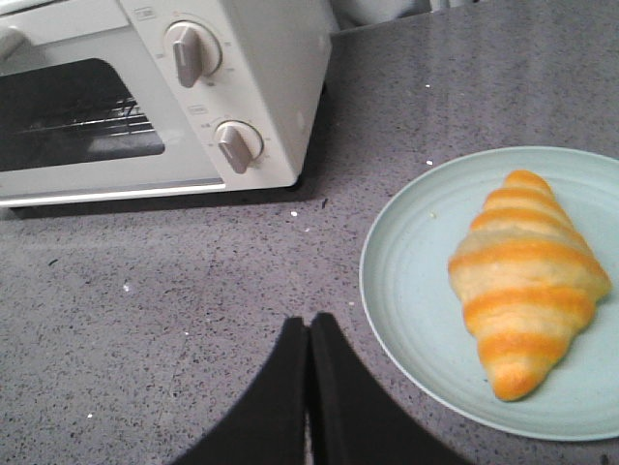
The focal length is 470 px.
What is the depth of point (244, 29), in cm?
30.1
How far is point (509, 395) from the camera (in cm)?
24.5
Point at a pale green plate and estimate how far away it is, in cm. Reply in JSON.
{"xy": [405, 291], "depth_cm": 31.7}
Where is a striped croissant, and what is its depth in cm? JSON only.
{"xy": [525, 278], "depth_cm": 25.4}
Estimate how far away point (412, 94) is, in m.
0.469
